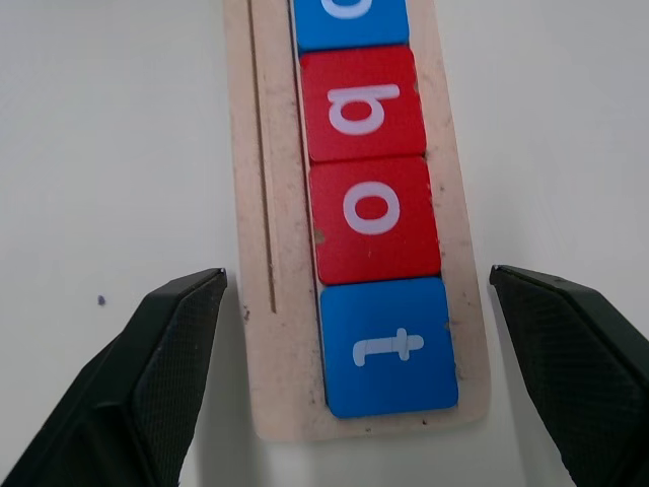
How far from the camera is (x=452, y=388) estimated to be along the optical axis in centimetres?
9.3

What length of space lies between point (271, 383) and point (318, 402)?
0.013 meters

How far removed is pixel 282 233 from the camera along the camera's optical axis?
9.7 centimetres

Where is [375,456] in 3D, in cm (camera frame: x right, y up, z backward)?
(1.4, -5.4, -10.2)

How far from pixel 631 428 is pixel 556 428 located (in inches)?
0.73

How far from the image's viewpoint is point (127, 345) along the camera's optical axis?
2.54 inches

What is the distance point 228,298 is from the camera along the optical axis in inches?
4.27

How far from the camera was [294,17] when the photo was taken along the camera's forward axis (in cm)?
10.8

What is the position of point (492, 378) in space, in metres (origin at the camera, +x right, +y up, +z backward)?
(0.045, -0.035, -0.104)

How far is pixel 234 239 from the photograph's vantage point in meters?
0.112

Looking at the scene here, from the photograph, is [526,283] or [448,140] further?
[448,140]

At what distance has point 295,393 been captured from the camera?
0.320 feet

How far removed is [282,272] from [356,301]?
19 millimetres

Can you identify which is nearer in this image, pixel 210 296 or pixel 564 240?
pixel 210 296

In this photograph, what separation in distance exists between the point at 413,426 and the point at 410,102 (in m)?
0.080

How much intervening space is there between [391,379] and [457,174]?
0.184ft

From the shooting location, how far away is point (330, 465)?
0.102 meters

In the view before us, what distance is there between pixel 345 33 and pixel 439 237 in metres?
0.059

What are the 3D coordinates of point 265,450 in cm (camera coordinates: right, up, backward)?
(-1.4, -5.4, -10.3)

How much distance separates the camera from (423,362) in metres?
0.094

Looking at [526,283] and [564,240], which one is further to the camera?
[564,240]
